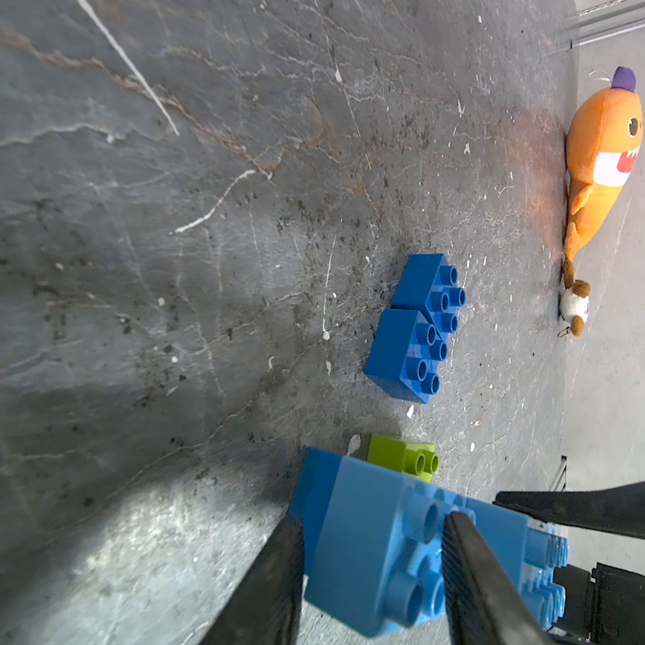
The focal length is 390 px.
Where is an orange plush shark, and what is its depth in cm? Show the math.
Position in the image: (607, 127)
Endpoints: (568, 168), (623, 186)
Span in the image = √((623 − 568)² + (186 − 168)²) = 58 px
Real span ≈ 8.0 cm
Depth = focal length × real span ÷ span in the image = 390 × 8.0 ÷ 58 = 53.8 cm
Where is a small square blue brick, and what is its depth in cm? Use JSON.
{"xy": [427, 291], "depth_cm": 18.4}
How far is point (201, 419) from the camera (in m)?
0.110
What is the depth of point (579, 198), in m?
0.578
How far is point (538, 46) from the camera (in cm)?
42.1
